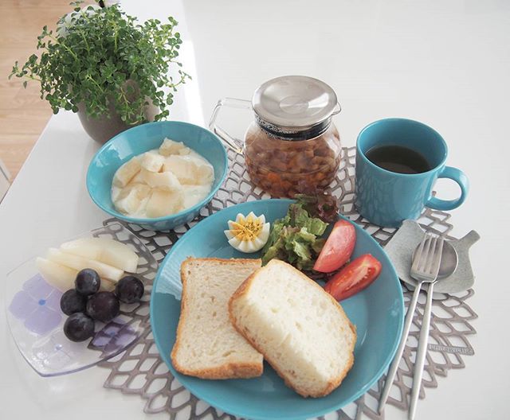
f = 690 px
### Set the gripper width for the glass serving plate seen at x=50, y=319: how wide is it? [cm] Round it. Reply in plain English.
About 13 cm across.

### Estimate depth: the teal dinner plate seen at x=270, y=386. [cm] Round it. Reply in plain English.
Around 55 cm.

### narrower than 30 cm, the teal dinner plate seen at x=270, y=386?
Yes

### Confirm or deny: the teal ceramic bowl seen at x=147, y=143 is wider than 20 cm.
No

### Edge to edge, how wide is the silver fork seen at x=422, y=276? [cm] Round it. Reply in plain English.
Roughly 2 cm.

